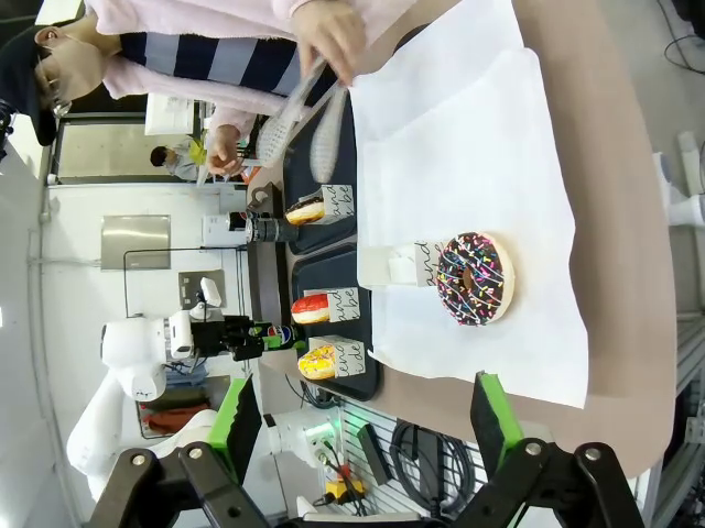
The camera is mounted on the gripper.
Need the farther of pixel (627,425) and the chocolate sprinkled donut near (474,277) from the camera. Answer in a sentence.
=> Of pixel (627,425) and the chocolate sprinkled donut near (474,277), the more remote from the camera is the chocolate sprinkled donut near (474,277).
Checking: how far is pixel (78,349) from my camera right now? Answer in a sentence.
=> From the viewpoint of this photo, pixel (78,349) is 322.3 cm away.
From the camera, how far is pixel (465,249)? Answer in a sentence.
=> Measured from the camera, pixel (465,249) is 38.6 cm away.
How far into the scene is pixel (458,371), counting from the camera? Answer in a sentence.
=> From where the picture was taken, pixel (458,371) is about 43.3 cm away.
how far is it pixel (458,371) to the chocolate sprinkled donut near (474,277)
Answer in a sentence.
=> The vector from pixel (458,371) to the chocolate sprinkled donut near (474,277) has a length of 11.9 cm.
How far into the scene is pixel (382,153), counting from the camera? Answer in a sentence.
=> From the viewpoint of this photo, pixel (382,153) is 52.5 cm away.
